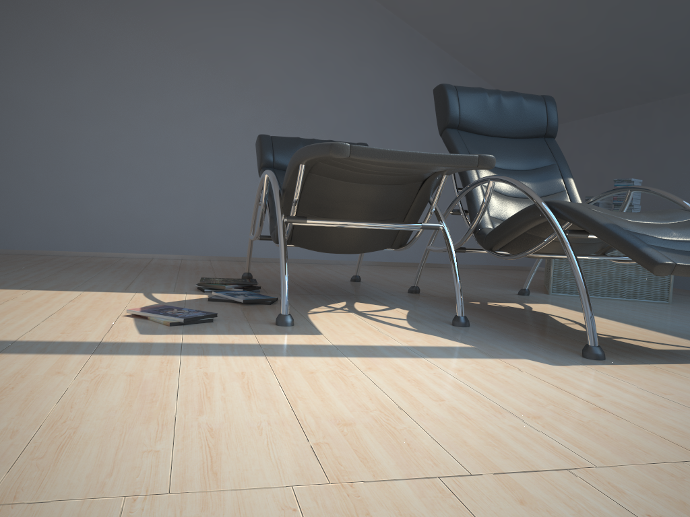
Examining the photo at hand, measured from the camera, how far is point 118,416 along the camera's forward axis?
1230 mm

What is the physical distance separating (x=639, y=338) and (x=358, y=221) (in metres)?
1.27

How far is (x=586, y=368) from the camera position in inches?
73.9

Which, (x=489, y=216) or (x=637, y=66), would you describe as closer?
(x=489, y=216)

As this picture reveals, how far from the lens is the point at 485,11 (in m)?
4.88

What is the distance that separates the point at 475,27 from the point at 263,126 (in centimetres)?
207

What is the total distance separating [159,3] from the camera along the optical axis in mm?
5213

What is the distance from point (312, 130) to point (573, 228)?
3.50m

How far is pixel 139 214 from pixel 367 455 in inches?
184

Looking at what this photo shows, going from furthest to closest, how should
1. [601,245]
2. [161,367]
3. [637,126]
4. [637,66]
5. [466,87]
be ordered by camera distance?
[637,126], [637,66], [466,87], [601,245], [161,367]

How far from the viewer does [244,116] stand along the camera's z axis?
17.9 feet

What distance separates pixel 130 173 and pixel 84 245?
74cm

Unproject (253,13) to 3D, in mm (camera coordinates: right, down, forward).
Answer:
(-833, -2218, 5410)

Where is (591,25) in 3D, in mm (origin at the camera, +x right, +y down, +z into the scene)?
(1790, -1687, 4330)

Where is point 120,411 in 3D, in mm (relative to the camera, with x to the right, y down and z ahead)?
(-472, 323, 1260)

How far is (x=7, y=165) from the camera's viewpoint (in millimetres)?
5013

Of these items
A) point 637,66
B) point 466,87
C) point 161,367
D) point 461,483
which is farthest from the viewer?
point 637,66

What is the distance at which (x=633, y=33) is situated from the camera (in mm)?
4176

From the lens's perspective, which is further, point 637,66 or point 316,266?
point 316,266

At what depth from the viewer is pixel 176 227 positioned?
5384 millimetres

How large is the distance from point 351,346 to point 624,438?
0.97 metres

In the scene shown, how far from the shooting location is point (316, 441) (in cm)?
114

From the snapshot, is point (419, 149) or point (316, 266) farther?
point (419, 149)
